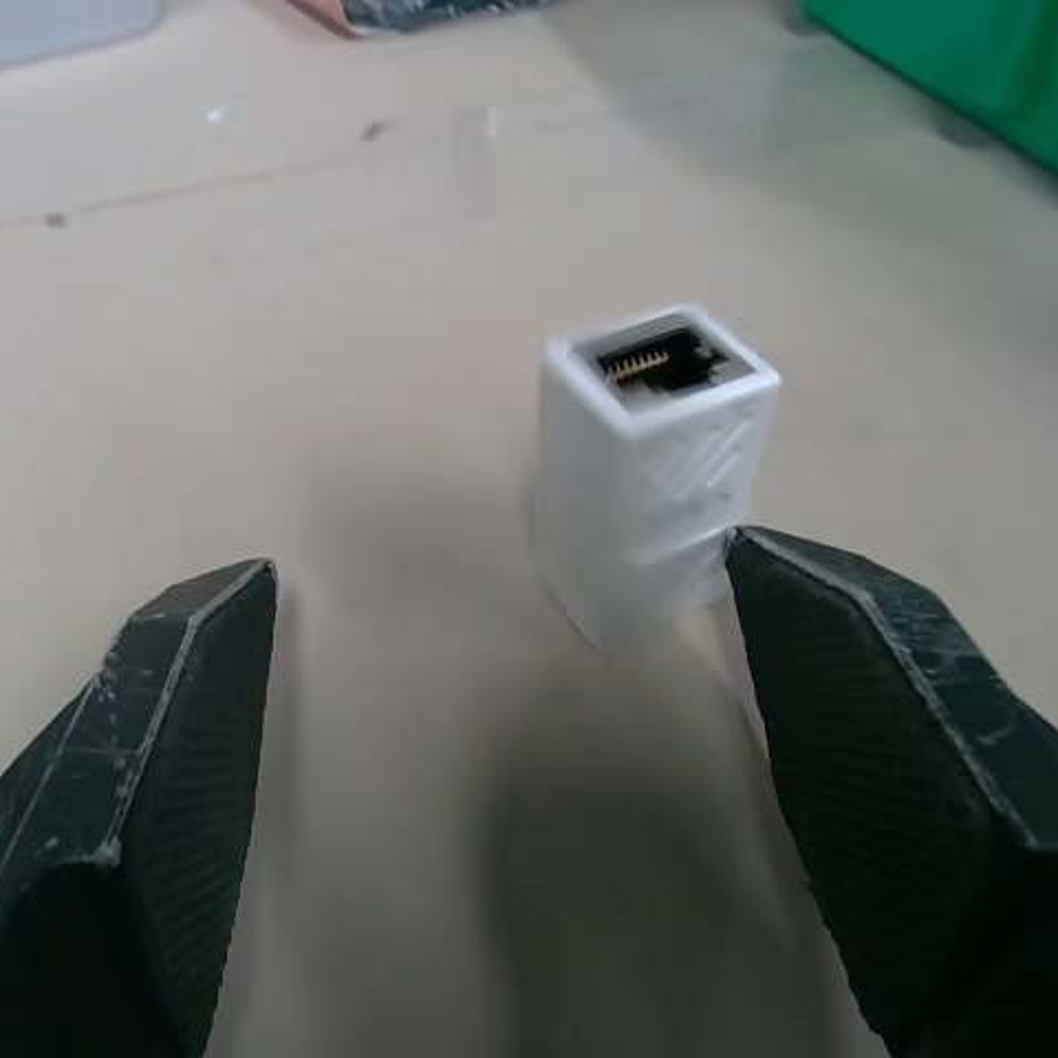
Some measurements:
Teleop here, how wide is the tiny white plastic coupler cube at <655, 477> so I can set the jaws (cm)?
2.4
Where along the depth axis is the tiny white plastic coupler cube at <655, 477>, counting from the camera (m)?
0.090
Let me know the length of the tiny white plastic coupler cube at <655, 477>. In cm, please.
3.9
